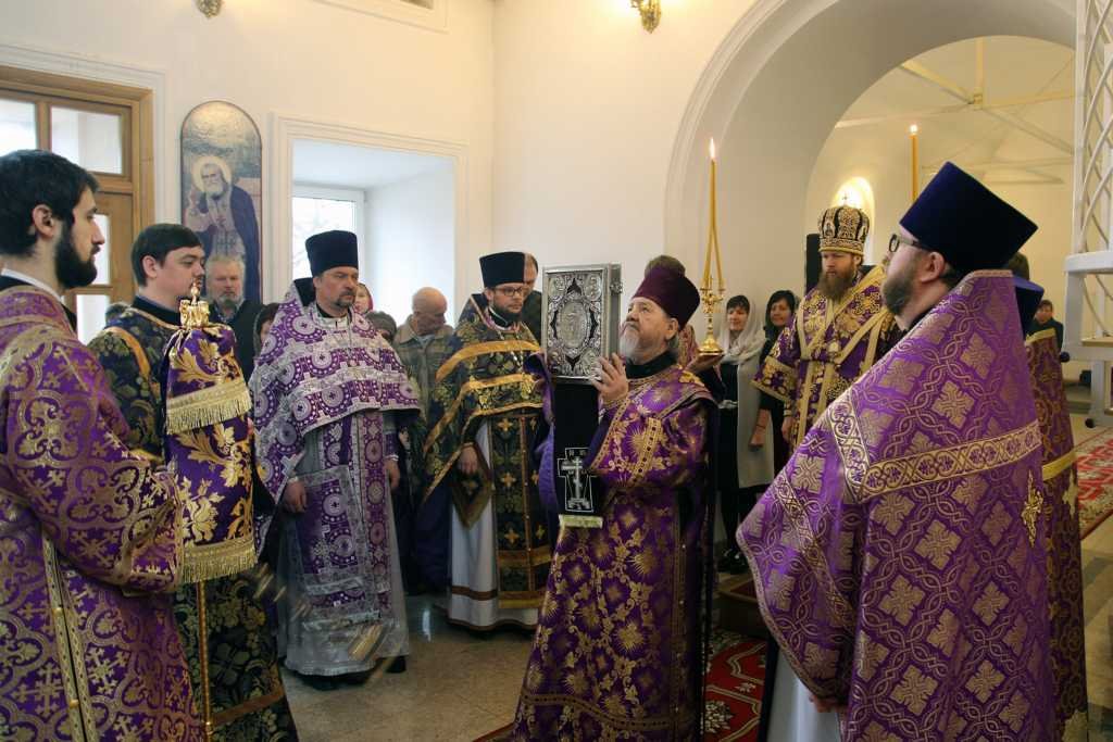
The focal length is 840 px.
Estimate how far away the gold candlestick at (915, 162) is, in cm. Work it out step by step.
Opposite edges: (913, 123), (915, 199)
Actual size ~ 26.2 cm
Size in pixels = sqrt((915 - 913)**2 + (199 - 123)**2) = 76 px
Depth = focal length * actual size / size in pixels = 840 * 26.2 / 76 = 289.6 cm
